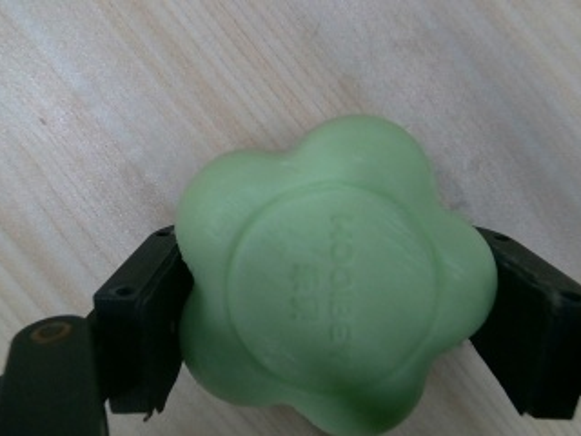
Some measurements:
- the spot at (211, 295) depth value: 6.7 cm
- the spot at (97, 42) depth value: 10.1 cm
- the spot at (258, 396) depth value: 7.0 cm
